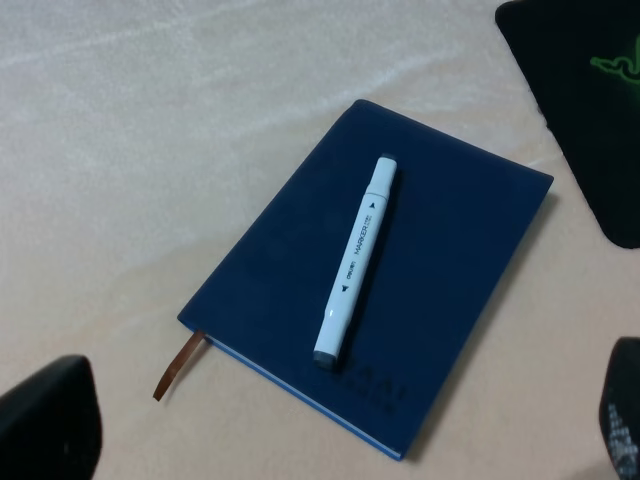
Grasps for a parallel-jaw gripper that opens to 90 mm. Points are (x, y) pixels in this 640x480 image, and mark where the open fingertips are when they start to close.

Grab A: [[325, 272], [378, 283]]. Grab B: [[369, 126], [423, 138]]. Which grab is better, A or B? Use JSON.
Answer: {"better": "A", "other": "misses"}

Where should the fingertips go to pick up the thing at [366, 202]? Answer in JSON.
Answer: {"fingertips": [[331, 243], [390, 258]]}

